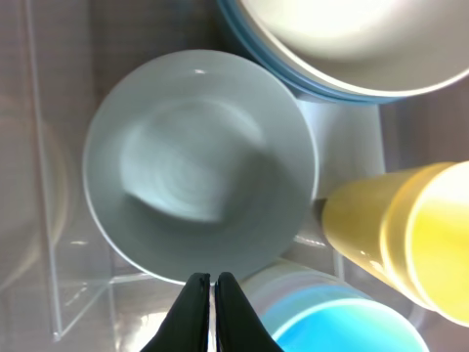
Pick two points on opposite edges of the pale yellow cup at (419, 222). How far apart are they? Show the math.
Real size ≈ 6.5 cm
Edges: (419, 168), (419, 304)
Size in pixels = 304 − 168 = 136 px
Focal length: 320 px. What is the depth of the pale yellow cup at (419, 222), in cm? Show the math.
Depth = focal length × real size ÷ size in pixels = 320 × 6.5 ÷ 136 = 15.3 cm
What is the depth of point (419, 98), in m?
0.253
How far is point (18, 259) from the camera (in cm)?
21.4
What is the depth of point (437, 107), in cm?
25.5
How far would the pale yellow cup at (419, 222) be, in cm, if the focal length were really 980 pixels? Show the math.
Depth = focal length × real size ÷ size in pixels = 980 × 6.5 ÷ 136 = 46.8 cm
